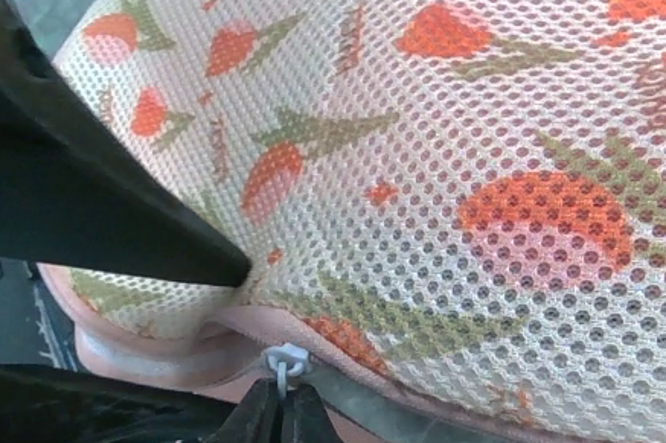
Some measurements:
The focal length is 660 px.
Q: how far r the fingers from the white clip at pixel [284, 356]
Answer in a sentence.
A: Distance from the claw tips to the white clip at pixel [284, 356] is estimated at 11 mm.
